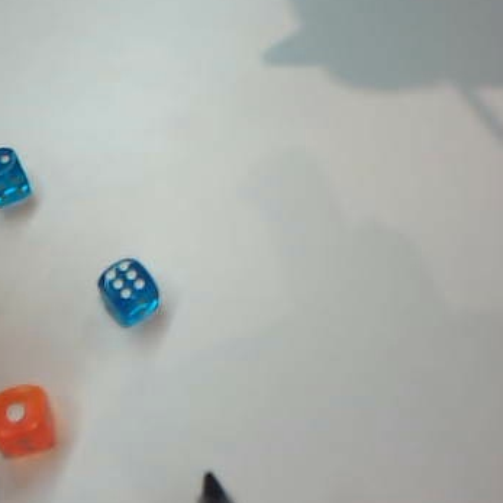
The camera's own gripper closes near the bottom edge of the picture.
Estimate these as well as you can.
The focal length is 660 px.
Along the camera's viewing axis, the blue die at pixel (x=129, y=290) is 6 inches out.
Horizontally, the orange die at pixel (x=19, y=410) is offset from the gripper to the left.
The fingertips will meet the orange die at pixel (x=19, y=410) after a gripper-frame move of 1 inch to the left, 1 inch down and 2 inches forward.
